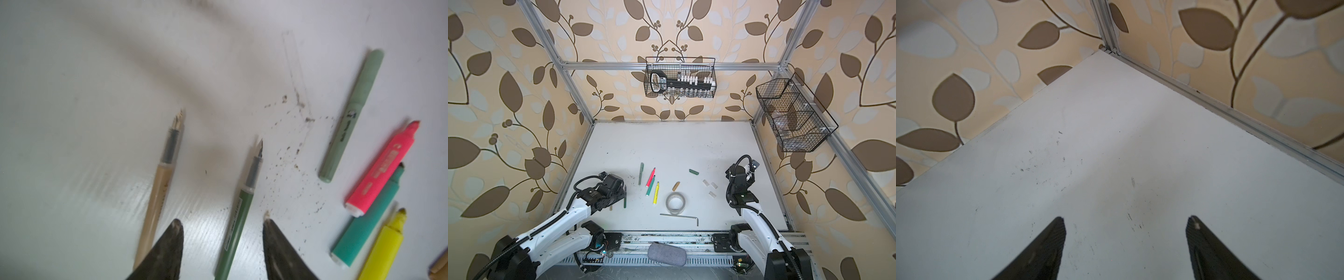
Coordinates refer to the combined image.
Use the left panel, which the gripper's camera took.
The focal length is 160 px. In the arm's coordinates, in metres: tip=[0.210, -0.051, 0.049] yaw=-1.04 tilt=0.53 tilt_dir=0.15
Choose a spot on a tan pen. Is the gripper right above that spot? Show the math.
Tan pen: pixel (157, 193)
Where the gripper would land: (211, 202)
Gap right in the picture: about -0.043 m
Gap up in the picture: about 0.011 m
Picture right, in the arm's axes = (cos(yaw), sin(yaw)) = (cos(-1.04), sin(-1.04)) = (0.506, -0.862)
Picture up, in the arm's axes = (-sin(yaw), cos(yaw)) = (0.862, 0.506)
Move = gap right * picture right + gap up * picture up = -0.043 * (0.506, -0.862) + 0.011 * (0.862, 0.506) = (-0.012, 0.043) m
New position = tip + move = (0.210, -0.051) + (-0.012, 0.043) = (0.198, -0.008) m
Distance to move = sqrt((-0.012)^2 + 0.043^2) = 0.045 m
Lined up (within 0.02 m)? 0.045 >= 0.02, so no
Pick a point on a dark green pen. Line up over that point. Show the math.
Dark green pen: pixel (242, 206)
Where the gripper would land: (211, 202)
Gap right in the picture: about 0.027 m
Gap up in the picture: about -0.004 m
Picture right, in the arm's axes = (cos(yaw), sin(yaw)) = (cos(-1.04), sin(-1.04)) = (0.506, -0.862)
Picture up, in the arm's axes = (-sin(yaw), cos(yaw)) = (0.862, 0.506)
Move = gap right * picture right + gap up * picture up = 0.027 * (0.506, -0.862) + (-0.004) * (0.862, 0.506) = (0.010, -0.025) m
New position = tip + move = (0.210, -0.051) + (0.010, -0.025) = (0.220, -0.076) m
Distance to move = sqrt(0.010^2 + (-0.025)^2) = 0.027 m
Lined up already (within 0.02 m)? 0.027 >= 0.02, so no
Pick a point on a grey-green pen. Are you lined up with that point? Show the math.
Grey-green pen: pixel (351, 116)
Where the gripper would land: (211, 202)
Gap right in the picture: about 0.135 m
Gap up in the picture: about 0.072 m
Picture right, in the arm's axes = (cos(yaw), sin(yaw)) = (cos(-1.04), sin(-1.04)) = (0.506, -0.862)
Picture up, in the arm's axes = (-sin(yaw), cos(yaw)) = (0.862, 0.506)
Move = gap right * picture right + gap up * picture up = 0.135 * (0.506, -0.862) + 0.072 * (0.862, 0.506) = (0.130, -0.080) m
New position = tip + move = (0.210, -0.051) + (0.130, -0.080) = (0.340, -0.131) m
Distance to move = sqrt(0.130^2 + (-0.080)^2) = 0.153 m
Lined up (within 0.02 m)? 0.153 >= 0.02, so no
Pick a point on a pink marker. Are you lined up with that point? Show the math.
Pink marker: pixel (380, 167)
Where the gripper would land: (211, 202)
Gap right in the picture: about 0.170 m
Gap up in the picture: about 0.025 m
Picture right, in the arm's axes = (cos(yaw), sin(yaw)) = (cos(-1.04), sin(-1.04)) = (0.506, -0.862)
Picture up, in the arm's axes = (-sin(yaw), cos(yaw)) = (0.862, 0.506)
Move = gap right * picture right + gap up * picture up = 0.170 * (0.506, -0.862) + 0.025 * (0.862, 0.506) = (0.108, -0.134) m
New position = tip + move = (0.210, -0.051) + (0.108, -0.134) = (0.318, -0.185) m
Distance to move = sqrt(0.108^2 + (-0.134)^2) = 0.172 m
Lined up (within 0.02 m)? 0.172 >= 0.02, so no
